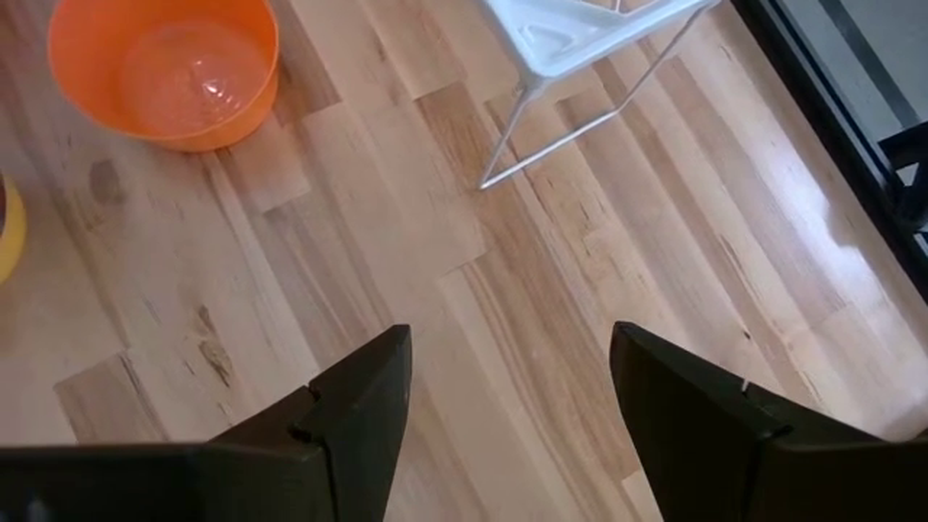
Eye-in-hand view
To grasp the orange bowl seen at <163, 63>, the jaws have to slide left.
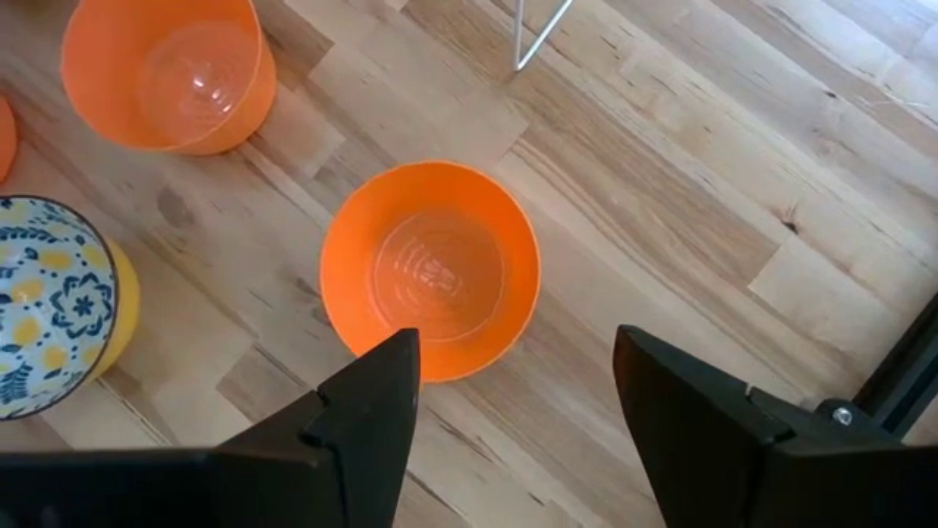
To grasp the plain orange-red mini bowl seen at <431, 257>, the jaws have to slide left.
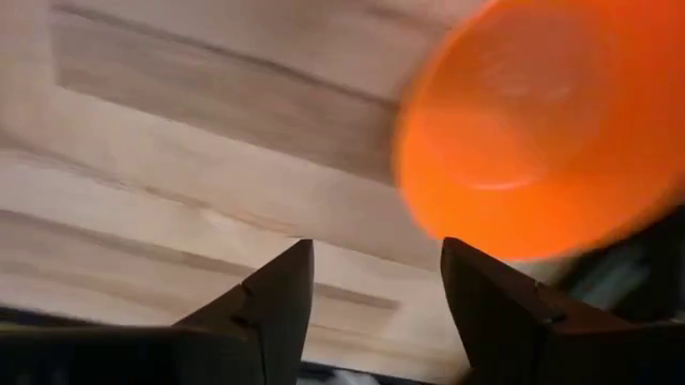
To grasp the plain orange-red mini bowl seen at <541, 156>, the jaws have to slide right.
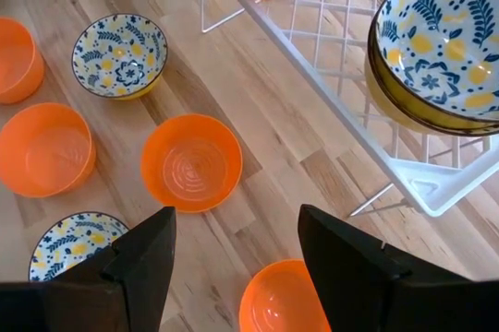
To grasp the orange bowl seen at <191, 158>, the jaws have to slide left.
